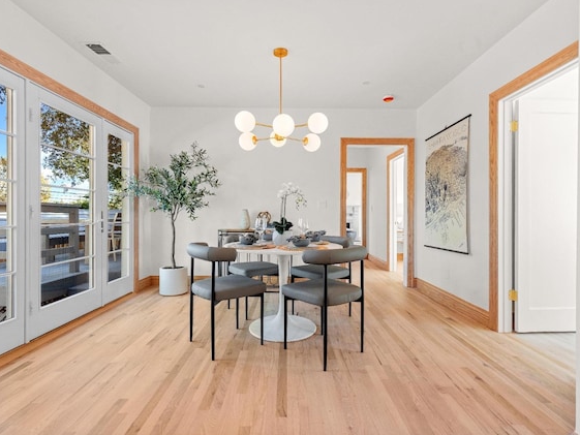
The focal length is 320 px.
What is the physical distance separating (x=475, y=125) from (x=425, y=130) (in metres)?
1.21

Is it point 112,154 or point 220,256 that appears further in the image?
point 112,154

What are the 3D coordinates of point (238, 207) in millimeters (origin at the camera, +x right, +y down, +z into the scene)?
(-773, -154, 4726)

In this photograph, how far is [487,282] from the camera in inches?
119

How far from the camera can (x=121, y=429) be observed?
5.19 ft

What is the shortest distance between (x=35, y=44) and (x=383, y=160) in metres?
5.42

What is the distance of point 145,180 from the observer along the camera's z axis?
449cm

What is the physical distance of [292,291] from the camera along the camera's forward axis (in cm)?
240

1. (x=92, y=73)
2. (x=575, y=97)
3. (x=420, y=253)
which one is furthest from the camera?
(x=420, y=253)

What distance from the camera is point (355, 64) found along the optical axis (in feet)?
10.8

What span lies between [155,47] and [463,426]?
3.68 m

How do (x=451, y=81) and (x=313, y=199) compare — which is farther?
(x=313, y=199)

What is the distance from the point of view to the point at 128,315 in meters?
3.34

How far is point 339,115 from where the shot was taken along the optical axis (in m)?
4.72

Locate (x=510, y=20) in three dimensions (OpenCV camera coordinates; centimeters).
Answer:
(177, -158, 253)

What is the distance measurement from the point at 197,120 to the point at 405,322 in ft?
12.7

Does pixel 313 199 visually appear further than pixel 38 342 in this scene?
Yes

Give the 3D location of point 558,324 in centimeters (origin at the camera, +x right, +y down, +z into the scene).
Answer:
(243, 97, 284)

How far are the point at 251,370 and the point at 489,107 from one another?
3.10 m

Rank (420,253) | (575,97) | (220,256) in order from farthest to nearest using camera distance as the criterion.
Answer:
1. (420,253)
2. (575,97)
3. (220,256)

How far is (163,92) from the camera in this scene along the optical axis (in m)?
4.12

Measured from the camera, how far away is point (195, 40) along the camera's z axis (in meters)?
2.85

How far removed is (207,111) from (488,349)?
14.5ft
